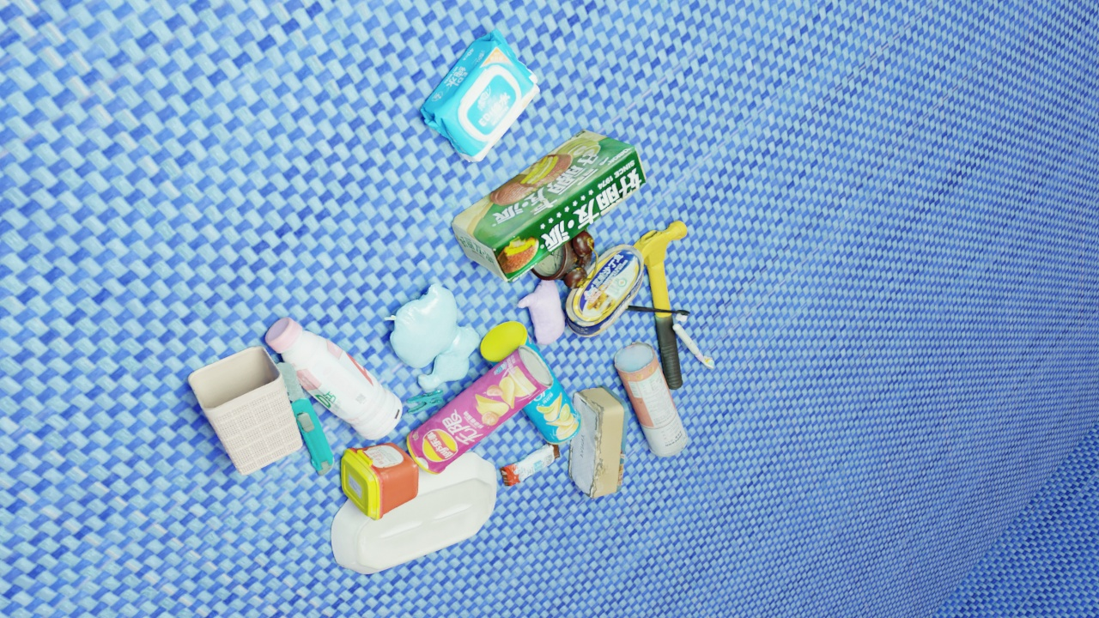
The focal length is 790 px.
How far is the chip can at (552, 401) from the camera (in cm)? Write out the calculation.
Edges: (493, 327), (574, 435)
Physical size parallel to the image plane: about 19.9 cm
Size in pixels = sqrt((574 - 493)^2 + (435 - 327)^2) = 135 px
Depth = focal length * physical size / size in pixels = 790 * 19.9 / 135 = 116.5 cm
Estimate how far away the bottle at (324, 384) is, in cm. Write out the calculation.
Edges: (272, 325), (393, 429)
Physical size parallel to the image plane: about 19.8 cm
Size in pixels = sqrt((393 - 272)^2 + (429 - 325)^2) = 160 px
Depth = focal length * physical size / size in pixels = 790 * 19.8 / 160 = 97.8 cm
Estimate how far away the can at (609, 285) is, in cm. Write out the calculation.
Edges: (640, 251), (573, 331)
Physical size parallel to the image plane: about 15.2 cm
Size in pixels = sqrt((640 - 573)^2 + (331 - 251)^2) = 104 px
Depth = focal length * physical size / size in pixels = 790 * 15.2 / 104 = 115.5 cm
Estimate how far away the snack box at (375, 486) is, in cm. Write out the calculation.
Edges: (340, 480), (418, 480)
Physical size parallel to the image plane: about 10.5 cm
Size in pixels = 418 - 340 = 78 px
Depth = focal length * physical size / size in pixels = 790 * 10.5 / 78 = 106.3 cm
